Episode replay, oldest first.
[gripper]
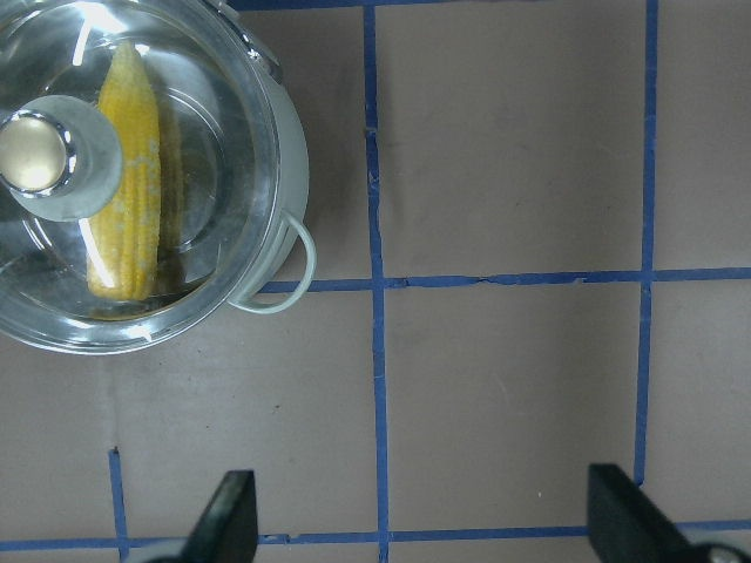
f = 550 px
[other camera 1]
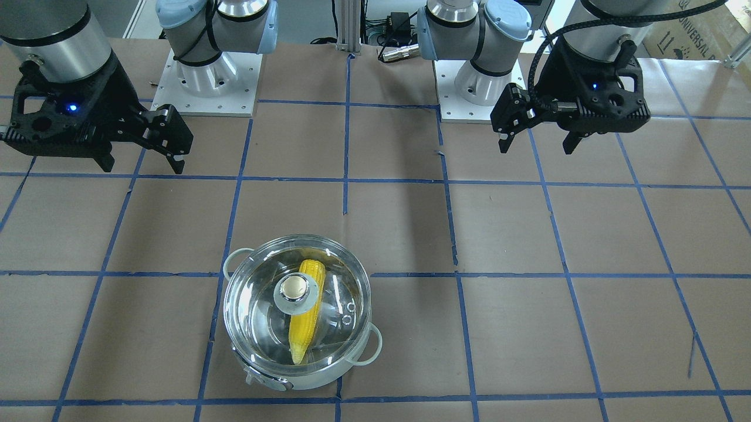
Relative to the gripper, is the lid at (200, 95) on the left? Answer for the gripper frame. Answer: yes
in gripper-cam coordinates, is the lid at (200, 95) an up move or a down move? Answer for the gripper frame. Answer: up
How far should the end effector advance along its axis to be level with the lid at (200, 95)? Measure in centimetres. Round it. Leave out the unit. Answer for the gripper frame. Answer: 28
